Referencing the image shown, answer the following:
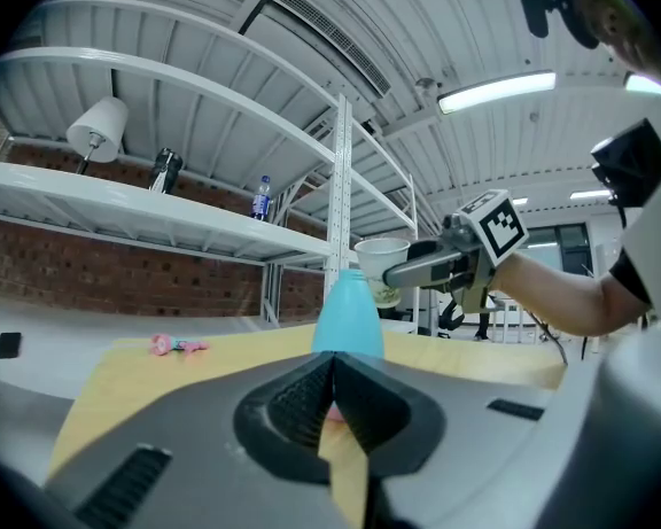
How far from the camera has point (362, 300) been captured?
0.158m

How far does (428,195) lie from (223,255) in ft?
12.215

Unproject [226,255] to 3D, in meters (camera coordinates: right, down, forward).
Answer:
(-0.580, -0.052, 0.892)

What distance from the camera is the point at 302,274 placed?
1339 millimetres

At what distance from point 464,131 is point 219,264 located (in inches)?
118.40

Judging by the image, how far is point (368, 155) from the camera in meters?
1.145

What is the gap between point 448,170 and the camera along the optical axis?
2.374 meters

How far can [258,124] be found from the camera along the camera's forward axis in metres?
0.531

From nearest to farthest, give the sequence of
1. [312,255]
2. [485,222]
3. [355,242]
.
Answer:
1. [485,222]
2. [312,255]
3. [355,242]

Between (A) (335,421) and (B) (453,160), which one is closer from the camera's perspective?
(A) (335,421)

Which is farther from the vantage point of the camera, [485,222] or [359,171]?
[359,171]

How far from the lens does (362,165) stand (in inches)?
50.07

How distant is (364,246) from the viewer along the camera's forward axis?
24.9 cm

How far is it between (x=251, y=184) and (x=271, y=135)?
416mm

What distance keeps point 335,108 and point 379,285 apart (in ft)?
3.430

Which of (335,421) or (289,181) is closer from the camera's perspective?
(335,421)

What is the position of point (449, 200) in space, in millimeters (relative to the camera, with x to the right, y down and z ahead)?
(2357, -1299, 2920)

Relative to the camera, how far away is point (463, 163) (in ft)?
6.973

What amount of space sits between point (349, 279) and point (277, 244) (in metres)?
0.393

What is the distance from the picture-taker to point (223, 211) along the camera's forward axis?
1.263ft

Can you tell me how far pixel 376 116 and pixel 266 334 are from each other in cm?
243.5

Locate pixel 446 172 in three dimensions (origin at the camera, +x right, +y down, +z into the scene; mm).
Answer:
(1996, -1604, 2438)

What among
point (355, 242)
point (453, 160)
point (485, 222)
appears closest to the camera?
point (485, 222)
